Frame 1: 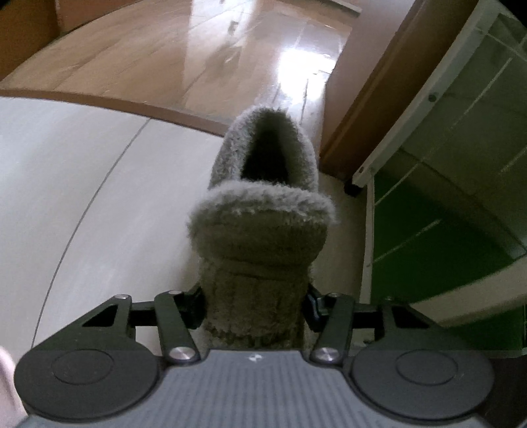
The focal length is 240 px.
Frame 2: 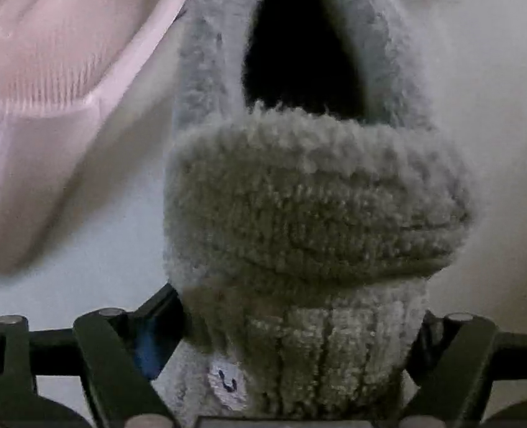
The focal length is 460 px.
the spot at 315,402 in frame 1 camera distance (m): 0.038
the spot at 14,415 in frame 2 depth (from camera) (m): 0.054
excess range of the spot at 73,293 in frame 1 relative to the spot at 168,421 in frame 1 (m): 0.157
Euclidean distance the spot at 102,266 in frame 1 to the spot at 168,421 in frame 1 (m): 0.228
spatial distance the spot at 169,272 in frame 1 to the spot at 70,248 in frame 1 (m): 0.126
